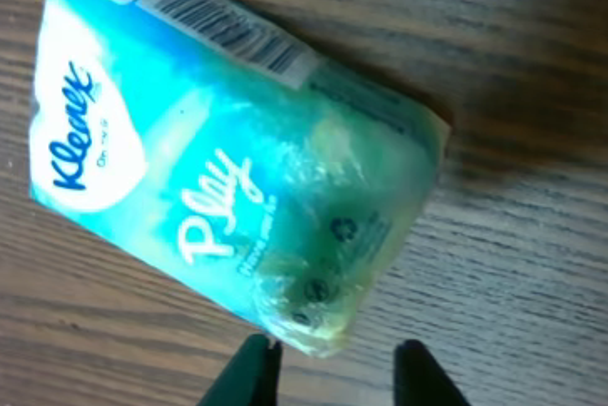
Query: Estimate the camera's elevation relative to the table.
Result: It's 100 millimetres up.
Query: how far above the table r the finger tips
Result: I'd estimate 35 millimetres.
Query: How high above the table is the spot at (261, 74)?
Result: Its height is 21 millimetres.
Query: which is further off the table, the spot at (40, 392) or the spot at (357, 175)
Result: It's the spot at (357, 175).
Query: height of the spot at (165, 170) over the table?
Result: It's 27 millimetres up.
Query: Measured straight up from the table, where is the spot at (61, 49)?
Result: Its height is 25 millimetres.
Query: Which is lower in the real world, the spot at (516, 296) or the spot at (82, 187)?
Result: The spot at (516, 296) is lower.
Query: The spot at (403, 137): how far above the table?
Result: It's 18 millimetres up.
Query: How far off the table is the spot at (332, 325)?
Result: It's 27 millimetres up.
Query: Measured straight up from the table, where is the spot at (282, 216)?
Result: Its height is 29 millimetres.
